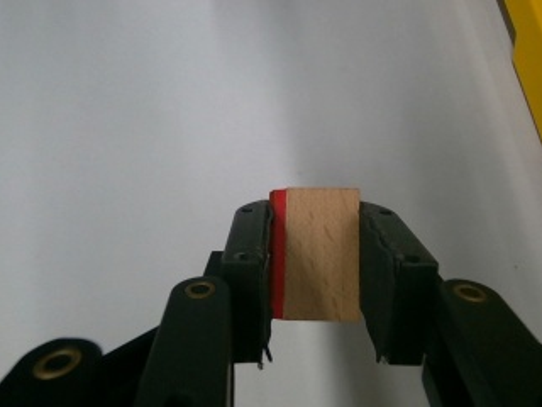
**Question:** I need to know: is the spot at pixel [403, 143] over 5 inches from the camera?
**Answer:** Yes

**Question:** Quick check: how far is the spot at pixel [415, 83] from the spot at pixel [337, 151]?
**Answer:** About 2.1 inches

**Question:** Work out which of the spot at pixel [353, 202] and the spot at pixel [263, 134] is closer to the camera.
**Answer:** The spot at pixel [353, 202]

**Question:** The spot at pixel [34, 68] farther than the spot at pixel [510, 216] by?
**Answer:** About 1.0 inches

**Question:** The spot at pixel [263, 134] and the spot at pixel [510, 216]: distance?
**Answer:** About 4.8 inches

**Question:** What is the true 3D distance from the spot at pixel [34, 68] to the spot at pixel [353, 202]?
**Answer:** About 7.6 inches

